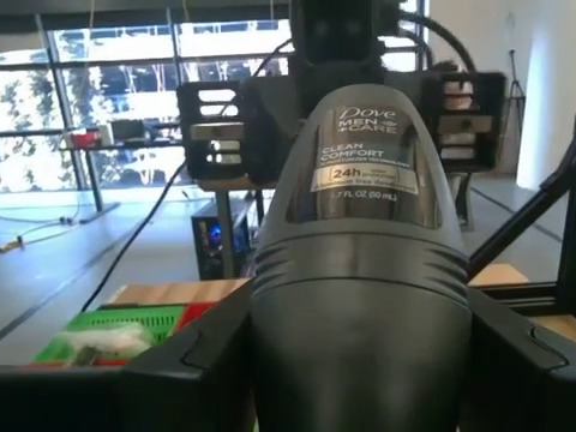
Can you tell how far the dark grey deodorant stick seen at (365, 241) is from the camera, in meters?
It's 0.08m away.

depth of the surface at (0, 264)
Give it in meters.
It's 3.33m away.

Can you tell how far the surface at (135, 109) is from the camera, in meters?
4.41m from the camera.

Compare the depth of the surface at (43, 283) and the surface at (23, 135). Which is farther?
Farther: the surface at (23, 135)

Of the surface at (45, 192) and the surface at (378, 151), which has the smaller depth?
The surface at (378, 151), it seems.

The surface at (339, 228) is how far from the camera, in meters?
Roughly 0.08m from the viewpoint.

